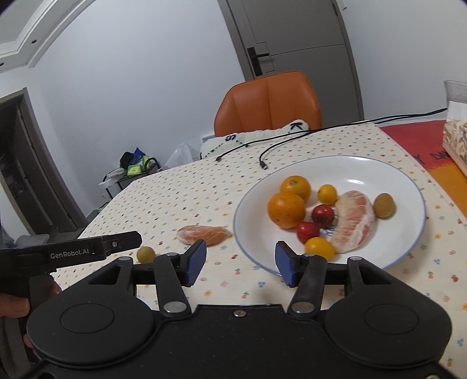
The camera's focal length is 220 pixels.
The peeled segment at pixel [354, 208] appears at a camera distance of 0.208 m.
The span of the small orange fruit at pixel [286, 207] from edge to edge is 0.042 m.
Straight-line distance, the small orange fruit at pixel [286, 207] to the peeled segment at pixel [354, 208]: 0.074 m.
